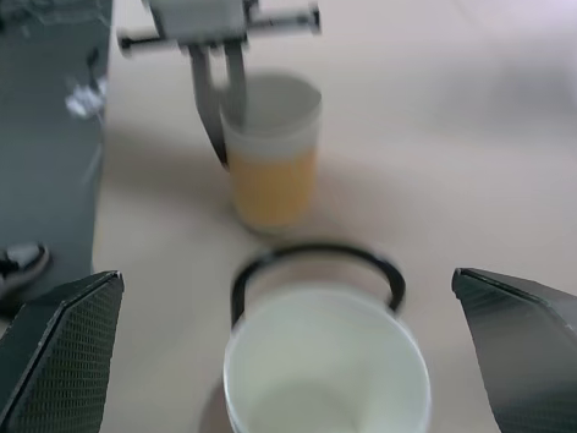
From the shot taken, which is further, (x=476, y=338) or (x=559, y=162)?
(x=559, y=162)

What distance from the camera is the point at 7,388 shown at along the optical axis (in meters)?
0.057

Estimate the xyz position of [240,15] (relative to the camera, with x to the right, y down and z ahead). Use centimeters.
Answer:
(-2.4, -9.9, 24.1)

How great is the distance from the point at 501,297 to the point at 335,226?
25.1 centimetres

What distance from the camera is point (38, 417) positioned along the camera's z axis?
2.33 inches

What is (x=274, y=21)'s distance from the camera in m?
0.287

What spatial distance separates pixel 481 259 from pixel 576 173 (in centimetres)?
13.3

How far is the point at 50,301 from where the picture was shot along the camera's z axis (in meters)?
0.075

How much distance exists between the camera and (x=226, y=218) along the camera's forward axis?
1.120 ft

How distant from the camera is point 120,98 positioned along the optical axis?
42.5cm

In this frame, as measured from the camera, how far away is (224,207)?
348 mm

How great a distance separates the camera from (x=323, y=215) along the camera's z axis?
0.346m

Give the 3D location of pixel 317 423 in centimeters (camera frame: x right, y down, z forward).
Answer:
(1.5, 10.7, 24.6)

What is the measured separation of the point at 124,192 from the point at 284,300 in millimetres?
215

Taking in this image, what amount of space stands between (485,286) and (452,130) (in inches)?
13.89

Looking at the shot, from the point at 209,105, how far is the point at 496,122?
26.5 cm

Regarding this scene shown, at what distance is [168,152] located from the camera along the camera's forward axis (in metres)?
0.383

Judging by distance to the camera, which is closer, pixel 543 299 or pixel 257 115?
pixel 543 299

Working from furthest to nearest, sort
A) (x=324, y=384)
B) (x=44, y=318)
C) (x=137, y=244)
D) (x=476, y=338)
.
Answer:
1. (x=137, y=244)
2. (x=324, y=384)
3. (x=476, y=338)
4. (x=44, y=318)

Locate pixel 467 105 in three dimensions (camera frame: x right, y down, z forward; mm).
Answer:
(157, -97, 446)

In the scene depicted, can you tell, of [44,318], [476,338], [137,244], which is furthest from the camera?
[137,244]

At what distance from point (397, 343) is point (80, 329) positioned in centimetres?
14.2

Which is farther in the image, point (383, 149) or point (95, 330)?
point (383, 149)
